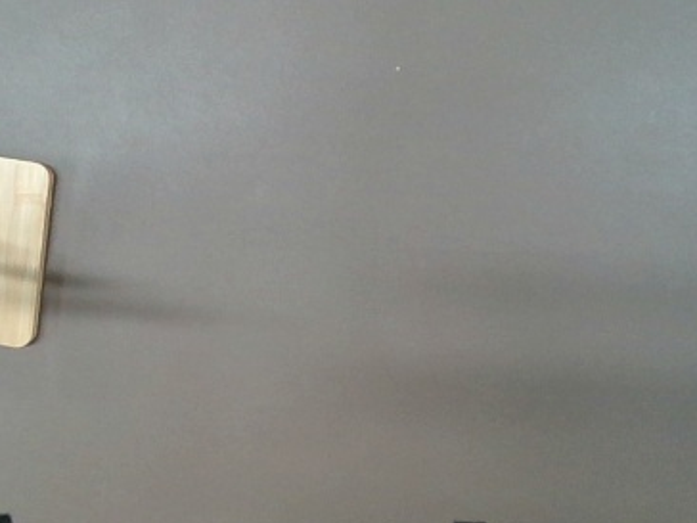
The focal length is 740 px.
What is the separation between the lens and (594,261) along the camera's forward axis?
636 millimetres

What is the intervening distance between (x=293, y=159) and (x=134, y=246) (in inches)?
6.01

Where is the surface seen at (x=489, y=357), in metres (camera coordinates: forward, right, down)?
(0.640, 0.118, 0.081)

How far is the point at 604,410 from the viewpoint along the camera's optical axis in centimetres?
64.9

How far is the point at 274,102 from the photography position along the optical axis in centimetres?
61.0

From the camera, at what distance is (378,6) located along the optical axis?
0.606 m

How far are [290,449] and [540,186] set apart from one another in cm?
30.6

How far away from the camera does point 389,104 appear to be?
615mm

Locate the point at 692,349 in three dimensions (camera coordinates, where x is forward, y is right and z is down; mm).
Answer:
(646, 287, 74)

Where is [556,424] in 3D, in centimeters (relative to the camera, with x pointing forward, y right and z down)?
(64.8, 17.6, 14.0)

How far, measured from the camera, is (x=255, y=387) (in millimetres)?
634

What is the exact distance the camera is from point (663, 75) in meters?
0.622

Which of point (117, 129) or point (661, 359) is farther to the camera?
point (661, 359)

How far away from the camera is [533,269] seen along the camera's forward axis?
634 millimetres

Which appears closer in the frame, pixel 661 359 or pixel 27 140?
pixel 27 140

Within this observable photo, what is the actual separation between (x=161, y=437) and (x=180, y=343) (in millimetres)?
86

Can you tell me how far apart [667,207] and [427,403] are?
0.833 feet

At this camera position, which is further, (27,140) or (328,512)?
(328,512)

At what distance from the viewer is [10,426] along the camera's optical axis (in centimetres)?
62.8

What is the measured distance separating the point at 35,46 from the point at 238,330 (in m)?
0.290

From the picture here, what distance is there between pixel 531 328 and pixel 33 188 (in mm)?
434
